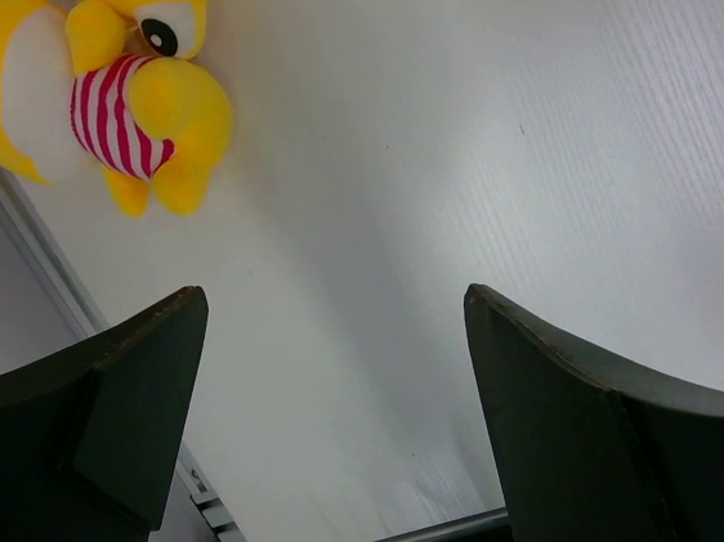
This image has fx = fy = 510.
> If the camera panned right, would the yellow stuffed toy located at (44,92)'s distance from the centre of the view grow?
Yes.
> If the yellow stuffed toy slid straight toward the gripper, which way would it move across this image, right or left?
Right.
